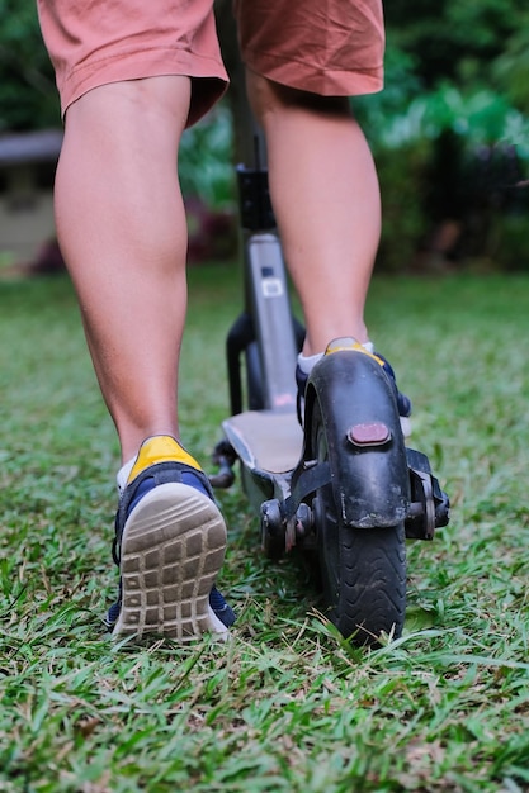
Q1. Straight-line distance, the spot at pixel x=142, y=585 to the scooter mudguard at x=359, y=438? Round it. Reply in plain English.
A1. Best guess: 0.2 meters.

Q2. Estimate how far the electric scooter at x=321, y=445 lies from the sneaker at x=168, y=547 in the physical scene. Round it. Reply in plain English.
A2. Straight line: 0.2 meters.

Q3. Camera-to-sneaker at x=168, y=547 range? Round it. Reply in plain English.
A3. I'd say 1.2 meters.

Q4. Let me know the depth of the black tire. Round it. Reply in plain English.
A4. The black tire sits about 1.2 meters away.

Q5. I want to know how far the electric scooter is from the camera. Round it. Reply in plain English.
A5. It's roughly 1.3 meters from the lens.

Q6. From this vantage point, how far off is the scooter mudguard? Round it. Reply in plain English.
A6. Somewhere near 1.2 meters.

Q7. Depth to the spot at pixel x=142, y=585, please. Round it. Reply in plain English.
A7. 1.2 meters.

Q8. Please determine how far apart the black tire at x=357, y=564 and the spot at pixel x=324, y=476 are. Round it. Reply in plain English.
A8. It comes to 0.1 meters.

